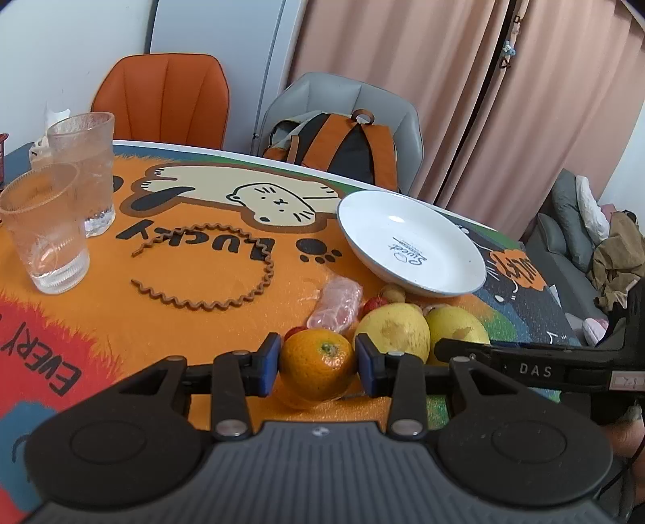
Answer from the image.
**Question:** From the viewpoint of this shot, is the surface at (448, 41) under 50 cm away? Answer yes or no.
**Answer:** No.

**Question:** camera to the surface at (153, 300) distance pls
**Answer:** Close to 23.5 cm.

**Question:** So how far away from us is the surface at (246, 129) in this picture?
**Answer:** Approximately 101.4 cm.

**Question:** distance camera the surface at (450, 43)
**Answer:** 110.1 cm, roughly.

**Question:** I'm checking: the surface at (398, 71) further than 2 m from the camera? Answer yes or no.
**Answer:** No.

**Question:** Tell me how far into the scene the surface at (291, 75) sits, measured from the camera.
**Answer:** Roughly 126.5 cm.

